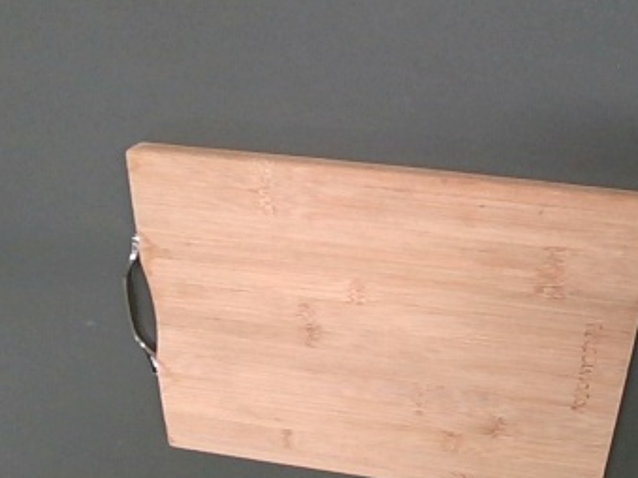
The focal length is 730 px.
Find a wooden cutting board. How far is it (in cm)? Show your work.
Position in the image: (409, 326)
Edge pixels: (152, 300), (631, 351)
Size in the image = √((631 − 152)² + (351 − 300)²) = 482 px
True size ≈ 32.7 cm
Depth = focal length × true size / size in the image = 730 × 32.7 / 482 = 49.5 cm
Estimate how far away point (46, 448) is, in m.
0.611
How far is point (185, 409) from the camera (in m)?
0.551
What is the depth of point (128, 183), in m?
0.483
